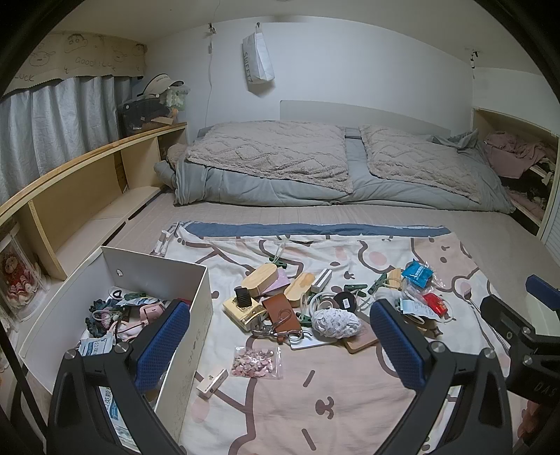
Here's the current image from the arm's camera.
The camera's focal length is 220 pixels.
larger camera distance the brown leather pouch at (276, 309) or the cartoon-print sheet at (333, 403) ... The brown leather pouch
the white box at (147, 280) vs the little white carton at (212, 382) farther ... The white box
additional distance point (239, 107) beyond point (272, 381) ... 76.3 cm
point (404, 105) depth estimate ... 90.6 cm
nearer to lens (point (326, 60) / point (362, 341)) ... Point (362, 341)
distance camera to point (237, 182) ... 79.7 cm
